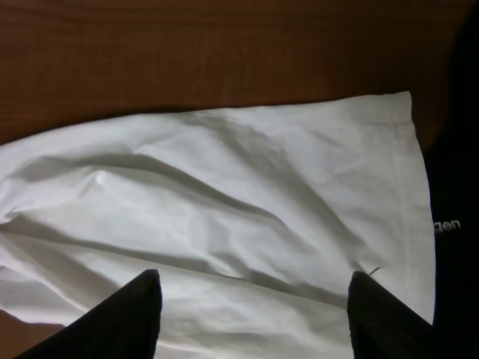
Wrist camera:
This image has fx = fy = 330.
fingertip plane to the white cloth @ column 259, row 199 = 162mm.
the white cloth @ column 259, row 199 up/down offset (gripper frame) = Down: 55mm.
